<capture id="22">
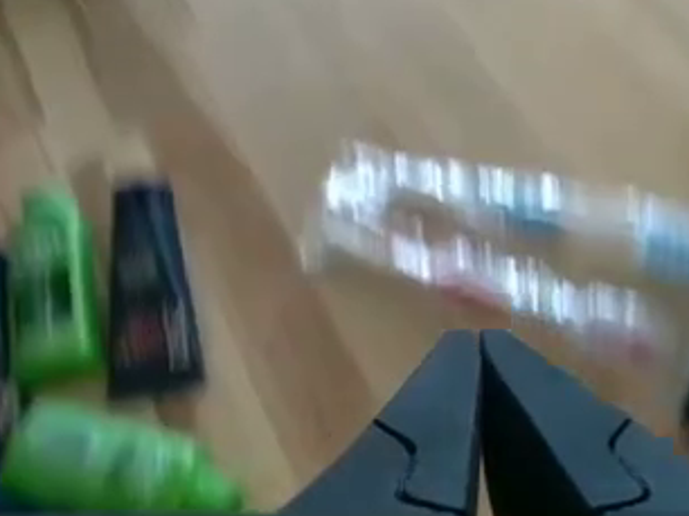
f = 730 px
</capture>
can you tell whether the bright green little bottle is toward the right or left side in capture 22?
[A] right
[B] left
B

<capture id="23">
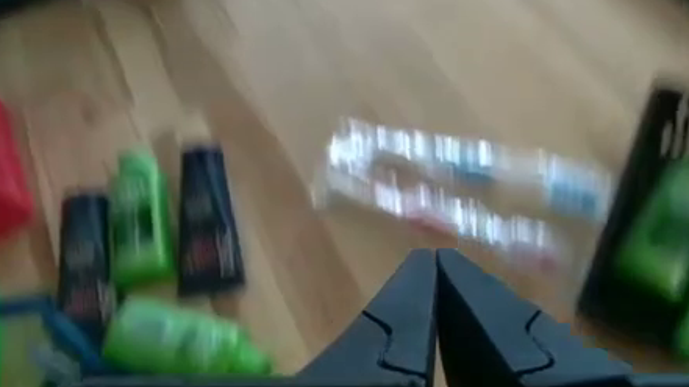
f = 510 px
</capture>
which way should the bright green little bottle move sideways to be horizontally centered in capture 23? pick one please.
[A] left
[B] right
B

